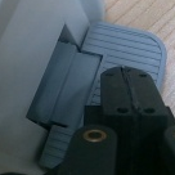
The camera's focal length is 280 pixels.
**Question:** Is the grey ribbed pedal at (125, 48) or point (26, 4) the nearer one?
**Answer:** Point (26, 4).

**Question:** Need depth of point (18, 34) from the camera.
**Answer:** About 7.9 centimetres.

**Question:** How much distance separates the camera from point (80, 14)?
**Answer:** About 11.9 centimetres.

**Question:** How far is it from point (26, 4) over to the grey ribbed pedal at (125, 48)?
**Answer:** About 4.8 centimetres.

